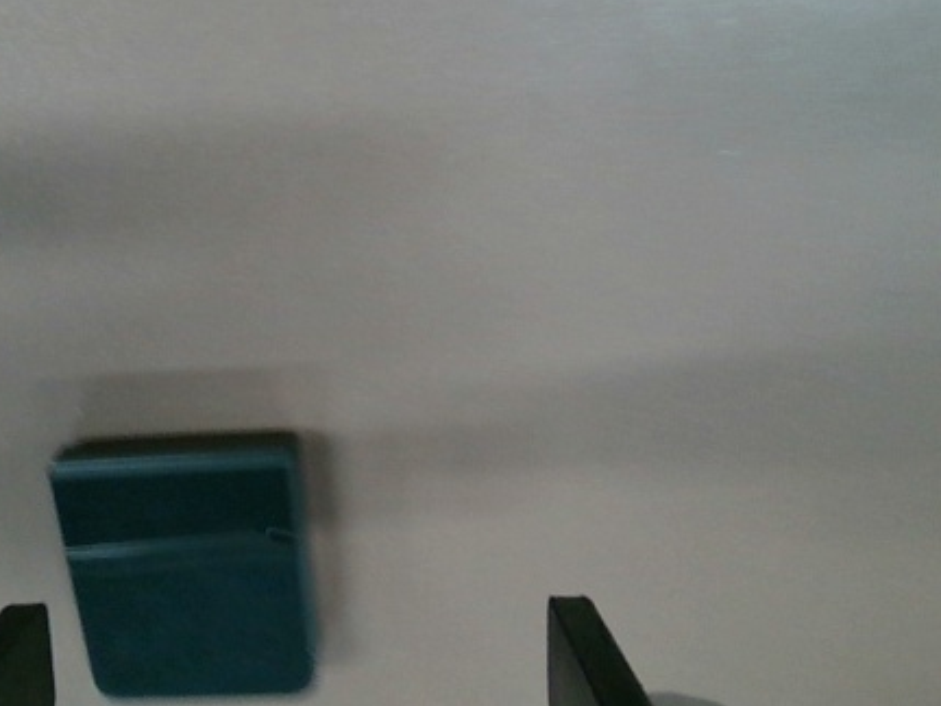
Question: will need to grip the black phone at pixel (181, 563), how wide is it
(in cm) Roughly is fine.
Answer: 7cm

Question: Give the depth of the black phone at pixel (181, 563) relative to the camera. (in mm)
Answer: 241mm

